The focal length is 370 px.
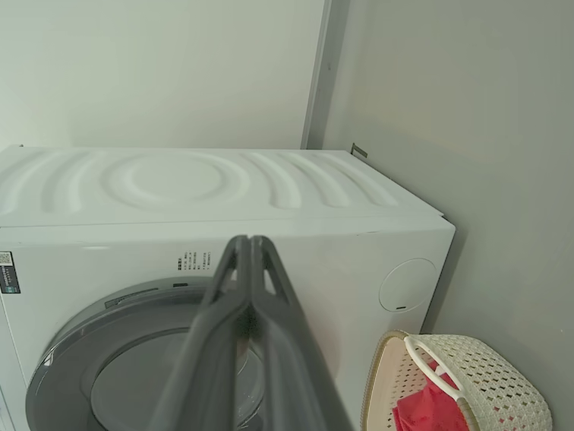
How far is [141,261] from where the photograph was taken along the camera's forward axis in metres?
0.471

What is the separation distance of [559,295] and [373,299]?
8.77 inches

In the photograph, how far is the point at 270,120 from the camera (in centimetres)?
100.6

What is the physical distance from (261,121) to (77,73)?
45.9 centimetres

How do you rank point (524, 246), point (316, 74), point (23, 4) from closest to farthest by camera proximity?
point (524, 246), point (23, 4), point (316, 74)

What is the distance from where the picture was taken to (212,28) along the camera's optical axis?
34.79 inches

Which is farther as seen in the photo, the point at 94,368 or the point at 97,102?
the point at 97,102

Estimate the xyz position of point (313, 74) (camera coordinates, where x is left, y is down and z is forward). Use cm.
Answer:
(-6.3, -35.8, 98.6)

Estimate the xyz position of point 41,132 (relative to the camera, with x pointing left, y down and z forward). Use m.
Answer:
(0.608, -0.209, 0.863)

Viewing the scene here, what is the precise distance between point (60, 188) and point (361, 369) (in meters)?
0.576

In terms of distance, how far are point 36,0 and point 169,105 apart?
350mm

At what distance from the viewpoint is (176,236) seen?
480 millimetres

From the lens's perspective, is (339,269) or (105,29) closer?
(339,269)

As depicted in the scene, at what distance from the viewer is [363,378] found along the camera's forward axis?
63.4 centimetres

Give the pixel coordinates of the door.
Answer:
[116,388]

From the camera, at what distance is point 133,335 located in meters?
0.494

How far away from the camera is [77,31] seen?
2.648 ft

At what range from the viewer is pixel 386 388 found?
0.592 metres
